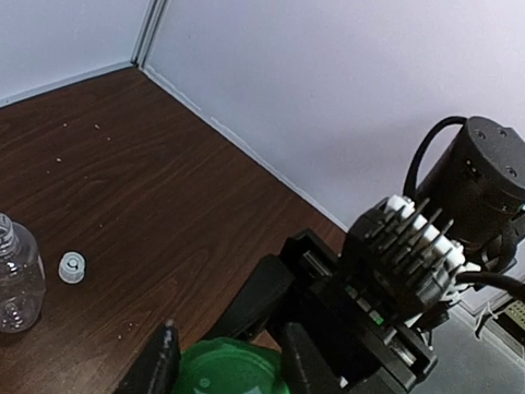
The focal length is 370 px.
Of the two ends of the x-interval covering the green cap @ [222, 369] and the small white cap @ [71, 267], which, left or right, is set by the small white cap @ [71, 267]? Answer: left
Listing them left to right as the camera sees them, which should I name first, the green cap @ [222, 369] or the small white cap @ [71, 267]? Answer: the small white cap
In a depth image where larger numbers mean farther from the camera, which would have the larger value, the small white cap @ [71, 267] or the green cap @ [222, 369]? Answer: the small white cap
